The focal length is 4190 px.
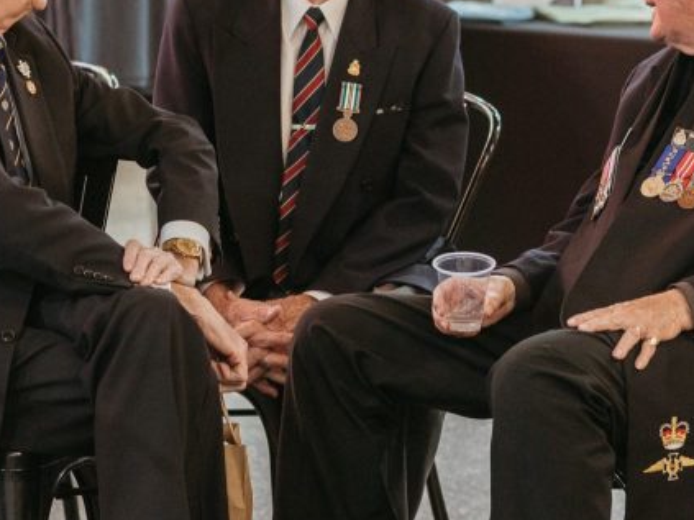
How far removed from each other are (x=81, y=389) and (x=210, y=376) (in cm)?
21

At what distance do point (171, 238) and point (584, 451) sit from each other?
1.05 m

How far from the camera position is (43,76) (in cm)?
662

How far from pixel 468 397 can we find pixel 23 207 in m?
0.82

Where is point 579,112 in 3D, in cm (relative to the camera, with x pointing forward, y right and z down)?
(1116, 62, -39)

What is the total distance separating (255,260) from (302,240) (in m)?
0.10

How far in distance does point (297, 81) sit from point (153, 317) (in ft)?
4.09

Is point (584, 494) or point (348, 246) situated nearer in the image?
point (584, 494)

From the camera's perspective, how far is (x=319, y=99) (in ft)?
23.4

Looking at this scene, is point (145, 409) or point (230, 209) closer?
point (145, 409)

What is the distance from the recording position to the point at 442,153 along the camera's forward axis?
23.7 ft

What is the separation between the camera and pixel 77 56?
43.8 feet

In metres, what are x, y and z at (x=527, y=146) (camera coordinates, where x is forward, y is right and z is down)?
(11.44, 0.49, -0.31)

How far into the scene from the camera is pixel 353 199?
7126 mm

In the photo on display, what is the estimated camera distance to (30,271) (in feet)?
20.0

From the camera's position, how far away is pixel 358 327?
6389 millimetres

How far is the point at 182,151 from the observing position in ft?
22.2

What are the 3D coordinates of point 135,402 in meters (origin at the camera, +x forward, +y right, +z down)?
(5.89, -0.30, 0.20)

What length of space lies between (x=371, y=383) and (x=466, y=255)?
25 cm

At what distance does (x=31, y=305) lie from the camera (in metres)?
6.27

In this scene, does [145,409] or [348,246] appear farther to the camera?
[348,246]
